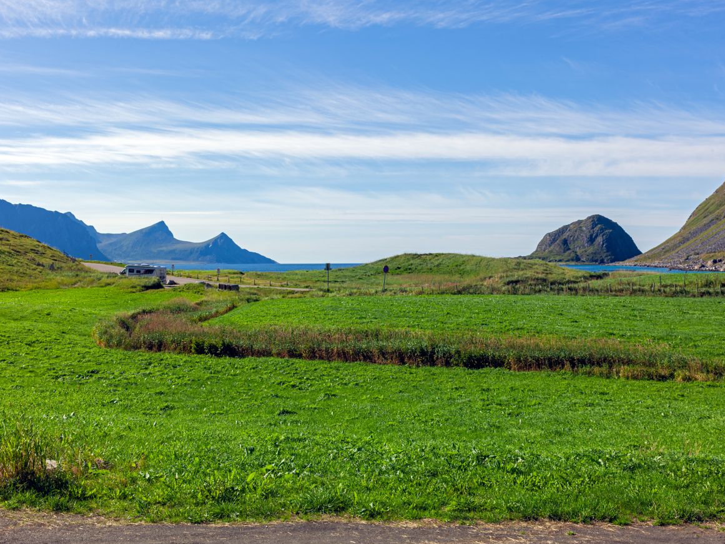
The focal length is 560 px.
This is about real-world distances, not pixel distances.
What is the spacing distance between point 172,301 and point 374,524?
5099 centimetres

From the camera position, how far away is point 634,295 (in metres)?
66.0

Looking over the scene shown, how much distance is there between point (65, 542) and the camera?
8831mm

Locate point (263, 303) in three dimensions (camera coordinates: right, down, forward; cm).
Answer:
(-1066, 339, 5959)

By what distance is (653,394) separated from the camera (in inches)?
1016

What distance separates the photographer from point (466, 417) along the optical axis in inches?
827

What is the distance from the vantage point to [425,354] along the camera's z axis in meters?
32.8

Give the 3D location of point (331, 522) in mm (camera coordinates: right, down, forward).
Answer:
(-566, 4594, 10178)

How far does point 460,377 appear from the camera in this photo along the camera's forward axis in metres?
29.0

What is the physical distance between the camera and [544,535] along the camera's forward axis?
32.6 ft

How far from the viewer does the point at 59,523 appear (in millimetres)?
9604

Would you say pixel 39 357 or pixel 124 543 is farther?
pixel 39 357

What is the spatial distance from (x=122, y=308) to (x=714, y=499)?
181 feet

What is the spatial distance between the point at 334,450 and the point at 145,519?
5.97 m

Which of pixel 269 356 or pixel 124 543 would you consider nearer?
pixel 124 543

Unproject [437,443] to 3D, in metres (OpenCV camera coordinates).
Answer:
(2.20, 5.06, 16.48)

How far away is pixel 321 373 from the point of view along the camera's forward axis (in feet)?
97.4

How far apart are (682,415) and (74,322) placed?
41.4 metres

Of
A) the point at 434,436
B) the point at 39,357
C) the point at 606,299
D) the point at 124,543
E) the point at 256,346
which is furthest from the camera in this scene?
the point at 606,299

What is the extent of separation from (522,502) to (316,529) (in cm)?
420

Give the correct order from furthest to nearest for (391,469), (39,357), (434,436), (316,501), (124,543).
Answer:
(39,357)
(434,436)
(391,469)
(316,501)
(124,543)

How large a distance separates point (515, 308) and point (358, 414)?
35.1 meters
